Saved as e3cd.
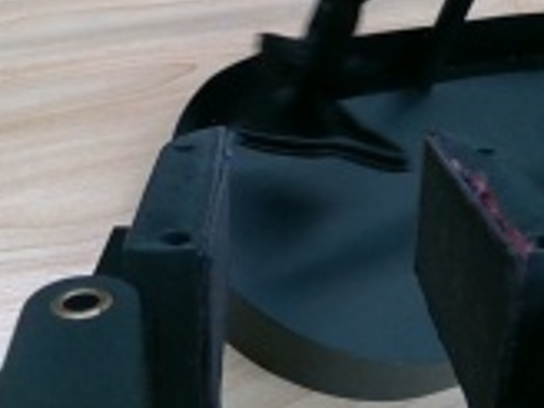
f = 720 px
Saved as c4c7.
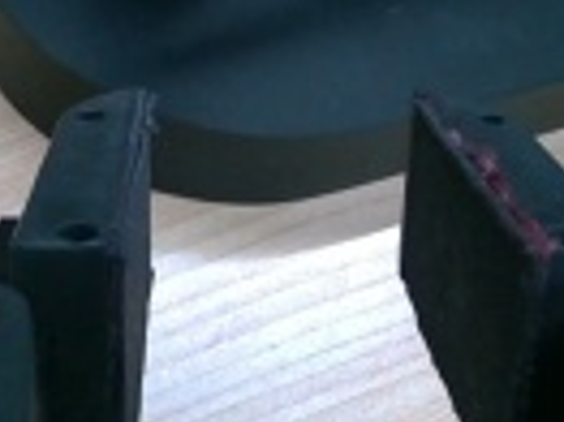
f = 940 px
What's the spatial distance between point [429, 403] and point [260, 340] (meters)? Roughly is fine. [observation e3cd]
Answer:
0.06
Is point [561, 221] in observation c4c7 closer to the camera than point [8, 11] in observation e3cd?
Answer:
Yep
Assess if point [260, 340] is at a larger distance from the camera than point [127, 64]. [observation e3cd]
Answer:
Nope
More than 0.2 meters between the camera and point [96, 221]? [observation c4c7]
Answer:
Nope
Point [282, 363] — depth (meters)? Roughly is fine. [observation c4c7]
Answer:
0.23
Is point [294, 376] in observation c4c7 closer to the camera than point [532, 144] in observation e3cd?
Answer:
Yep
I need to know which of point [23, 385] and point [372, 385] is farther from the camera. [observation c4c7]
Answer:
point [372, 385]
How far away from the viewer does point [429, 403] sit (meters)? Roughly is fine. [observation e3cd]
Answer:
0.26
